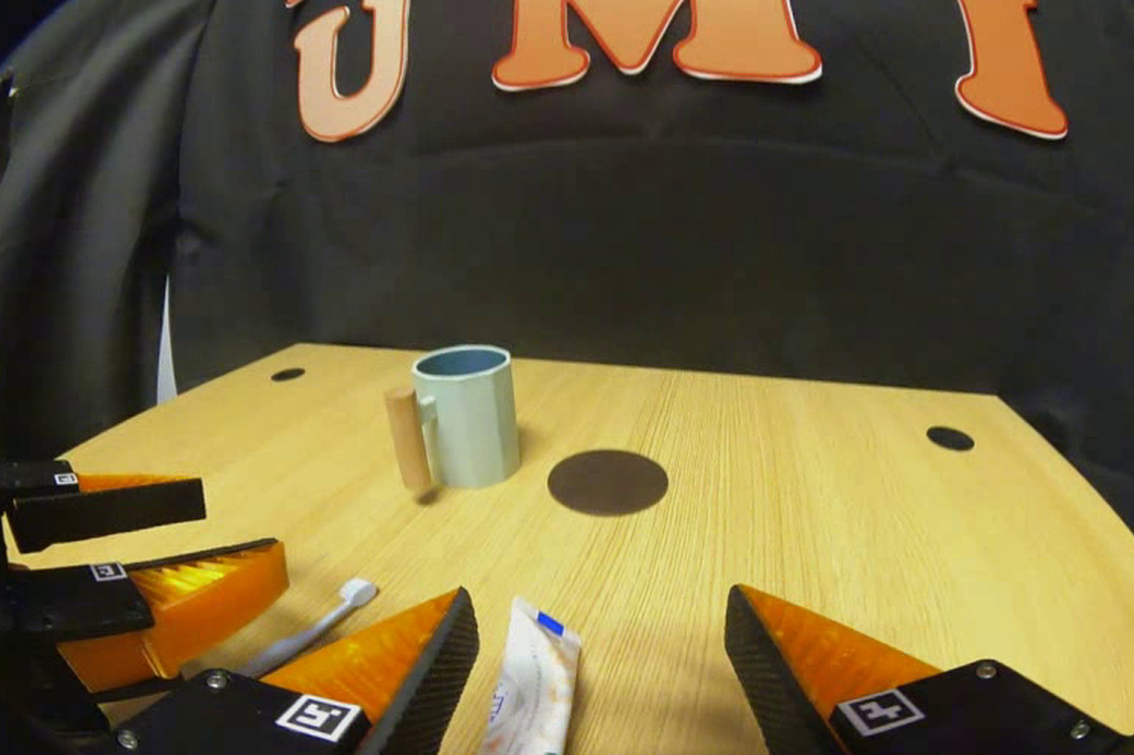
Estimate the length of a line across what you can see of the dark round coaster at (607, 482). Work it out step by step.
Physical size ≈ 9.0 cm
Opposite edges: (548, 482), (667, 482)
Size in the image = 667 - 548 = 119 px
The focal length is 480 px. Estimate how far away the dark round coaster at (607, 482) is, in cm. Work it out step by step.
Distance = focal length × physical size / size in the image = 480 × 9.0 / 119 = 36.3 cm
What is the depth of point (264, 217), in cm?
64.2
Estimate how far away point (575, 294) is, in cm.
56.1
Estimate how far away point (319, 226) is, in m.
0.62
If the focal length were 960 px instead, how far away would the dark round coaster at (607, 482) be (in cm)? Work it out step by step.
Distance = focal length × physical size / size in the image = 960 × 9.0 / 119 = 72.6 cm
